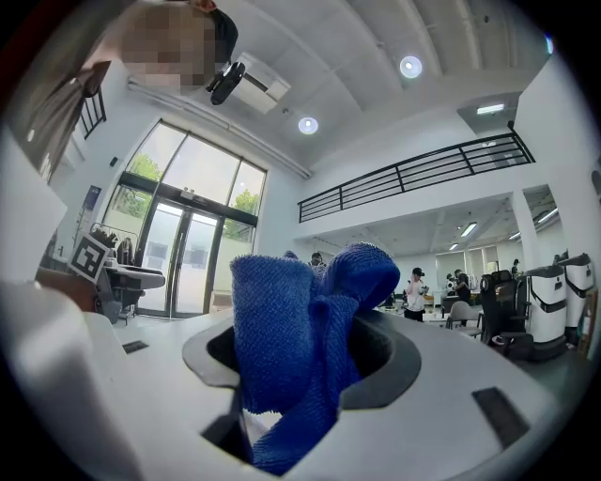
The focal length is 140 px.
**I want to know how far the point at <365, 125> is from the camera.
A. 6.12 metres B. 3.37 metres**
B

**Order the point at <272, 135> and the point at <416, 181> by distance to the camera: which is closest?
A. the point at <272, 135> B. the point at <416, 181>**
B

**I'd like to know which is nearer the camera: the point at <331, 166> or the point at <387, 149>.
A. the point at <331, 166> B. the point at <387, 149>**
B

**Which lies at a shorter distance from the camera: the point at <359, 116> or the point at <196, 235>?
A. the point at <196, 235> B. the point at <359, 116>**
A

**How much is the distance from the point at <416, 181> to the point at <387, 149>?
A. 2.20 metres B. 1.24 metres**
B

